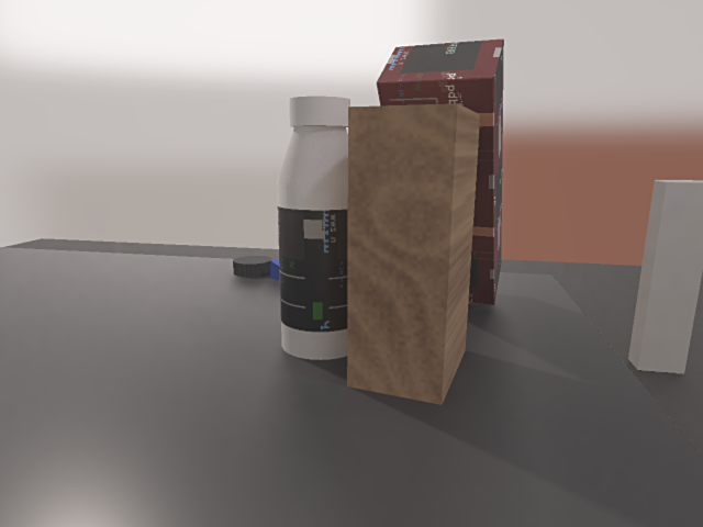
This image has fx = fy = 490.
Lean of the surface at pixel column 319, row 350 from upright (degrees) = 0
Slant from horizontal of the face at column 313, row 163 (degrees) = 70
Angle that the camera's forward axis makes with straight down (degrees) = 77
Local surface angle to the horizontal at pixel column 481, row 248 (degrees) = 55
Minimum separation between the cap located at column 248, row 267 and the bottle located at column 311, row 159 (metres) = 0.132
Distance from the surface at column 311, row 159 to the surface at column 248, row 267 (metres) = 0.193
